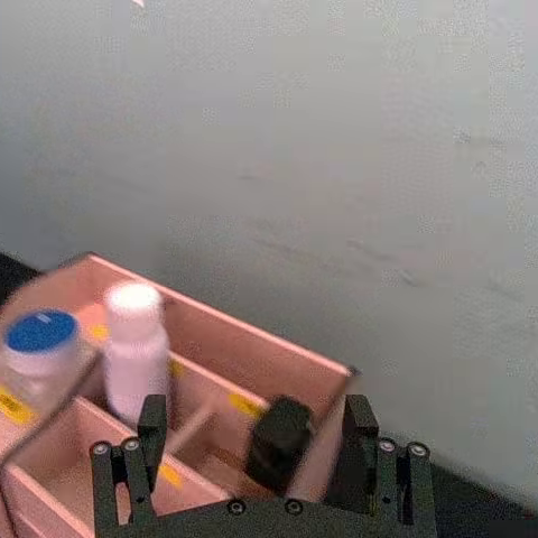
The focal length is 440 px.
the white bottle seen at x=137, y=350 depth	28.4 cm.
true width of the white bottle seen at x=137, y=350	4.2 cm.
